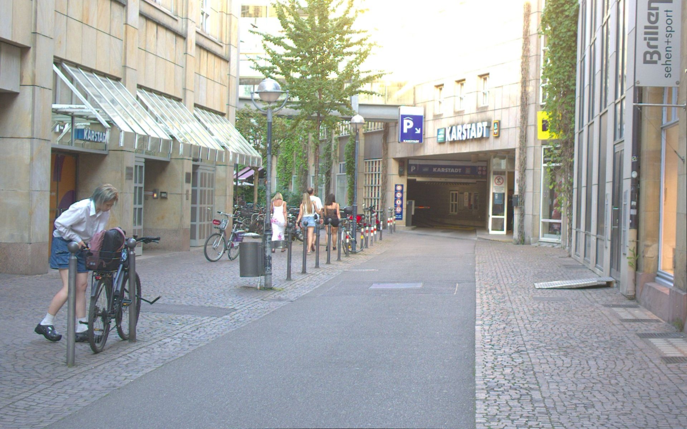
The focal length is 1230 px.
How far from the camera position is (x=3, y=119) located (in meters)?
20.8

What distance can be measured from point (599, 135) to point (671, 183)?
9.82 metres

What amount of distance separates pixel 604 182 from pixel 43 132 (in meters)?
11.1

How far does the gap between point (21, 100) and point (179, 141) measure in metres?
5.18

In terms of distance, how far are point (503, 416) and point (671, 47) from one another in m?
6.97

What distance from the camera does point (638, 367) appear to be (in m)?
11.0

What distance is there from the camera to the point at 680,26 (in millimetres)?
14036

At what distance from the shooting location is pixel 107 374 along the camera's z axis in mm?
10416

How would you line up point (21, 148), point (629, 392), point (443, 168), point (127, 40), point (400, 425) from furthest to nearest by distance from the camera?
point (443, 168)
point (127, 40)
point (21, 148)
point (629, 392)
point (400, 425)

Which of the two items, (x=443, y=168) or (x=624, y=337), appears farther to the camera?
(x=443, y=168)

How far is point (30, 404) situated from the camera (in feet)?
29.2

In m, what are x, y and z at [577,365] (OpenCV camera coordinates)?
(2.15, 1.40, 11.12)

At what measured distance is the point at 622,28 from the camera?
71.3ft

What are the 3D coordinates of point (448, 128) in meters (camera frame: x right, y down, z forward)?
(4.35, -3.28, 49.58)

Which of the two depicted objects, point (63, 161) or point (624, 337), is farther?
point (63, 161)

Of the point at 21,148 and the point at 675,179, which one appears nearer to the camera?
the point at 675,179

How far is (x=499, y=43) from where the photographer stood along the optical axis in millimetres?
44660

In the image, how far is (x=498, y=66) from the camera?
146 ft

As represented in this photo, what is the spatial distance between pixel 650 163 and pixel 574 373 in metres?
8.14

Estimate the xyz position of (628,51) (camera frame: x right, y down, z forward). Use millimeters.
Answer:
(4928, -2709, 21042)

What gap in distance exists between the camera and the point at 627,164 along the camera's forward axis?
21.0 metres

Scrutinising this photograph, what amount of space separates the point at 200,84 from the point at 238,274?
934cm

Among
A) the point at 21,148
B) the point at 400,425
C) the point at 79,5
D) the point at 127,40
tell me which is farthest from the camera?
the point at 127,40
